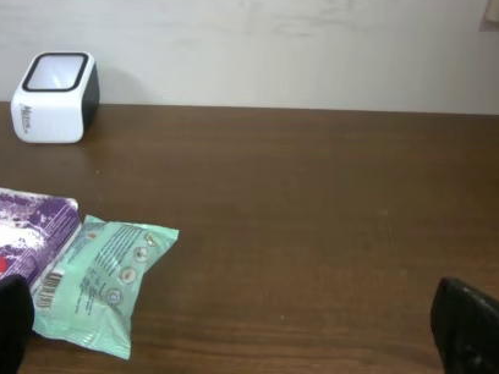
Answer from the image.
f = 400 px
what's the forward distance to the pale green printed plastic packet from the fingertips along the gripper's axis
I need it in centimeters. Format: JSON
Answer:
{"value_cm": 12.2}
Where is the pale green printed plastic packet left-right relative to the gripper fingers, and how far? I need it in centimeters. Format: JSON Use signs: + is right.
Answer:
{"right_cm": -9.2}
